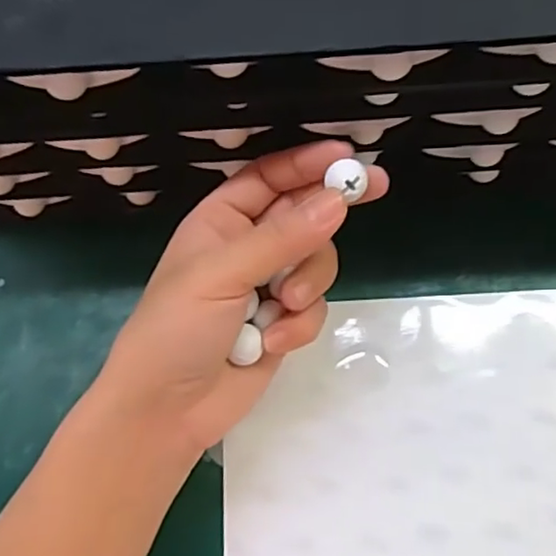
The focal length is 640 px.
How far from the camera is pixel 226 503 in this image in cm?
29.4

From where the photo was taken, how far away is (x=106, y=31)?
22.5 centimetres

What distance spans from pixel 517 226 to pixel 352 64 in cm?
14.6

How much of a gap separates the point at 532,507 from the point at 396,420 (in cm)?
6.8

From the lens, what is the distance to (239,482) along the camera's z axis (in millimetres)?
297

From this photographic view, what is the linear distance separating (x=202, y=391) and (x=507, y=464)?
0.146 m

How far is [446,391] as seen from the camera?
0.987ft

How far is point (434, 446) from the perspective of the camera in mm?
292

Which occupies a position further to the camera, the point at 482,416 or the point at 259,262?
the point at 482,416

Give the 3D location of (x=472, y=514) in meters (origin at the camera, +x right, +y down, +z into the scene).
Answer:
(0.085, 0.104, 0.282)

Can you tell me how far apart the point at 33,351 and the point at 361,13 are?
0.744ft

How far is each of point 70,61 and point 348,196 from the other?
111 millimetres

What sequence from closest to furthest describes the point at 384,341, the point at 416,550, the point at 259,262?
the point at 259,262 → the point at 416,550 → the point at 384,341

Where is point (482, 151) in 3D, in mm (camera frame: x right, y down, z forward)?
(98, -60, 304)

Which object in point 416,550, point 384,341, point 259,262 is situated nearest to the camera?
point 259,262

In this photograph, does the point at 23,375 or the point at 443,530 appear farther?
the point at 23,375

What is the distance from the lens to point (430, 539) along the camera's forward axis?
11.01 inches

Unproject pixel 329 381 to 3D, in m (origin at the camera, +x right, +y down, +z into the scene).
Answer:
(0.025, 0.050, 0.309)

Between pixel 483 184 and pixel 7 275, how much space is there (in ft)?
0.845

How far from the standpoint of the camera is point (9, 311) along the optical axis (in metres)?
0.335

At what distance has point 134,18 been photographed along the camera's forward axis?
0.742 ft

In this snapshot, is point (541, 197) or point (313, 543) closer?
point (313, 543)

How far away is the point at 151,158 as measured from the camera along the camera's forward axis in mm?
333
